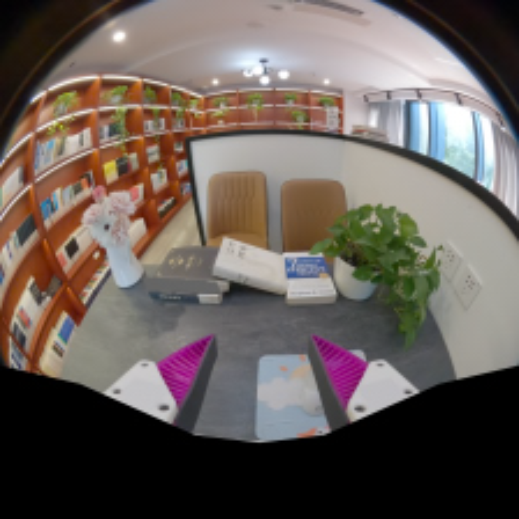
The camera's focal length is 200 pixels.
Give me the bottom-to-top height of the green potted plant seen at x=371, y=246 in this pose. Its top is 0.278 meters up.
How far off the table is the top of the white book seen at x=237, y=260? Its top is 0.106 meters up.
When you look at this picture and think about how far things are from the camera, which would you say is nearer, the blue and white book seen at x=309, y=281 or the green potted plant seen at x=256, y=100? I'd say the blue and white book.
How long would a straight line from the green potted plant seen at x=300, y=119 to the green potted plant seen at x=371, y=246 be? Around 4.500 meters.
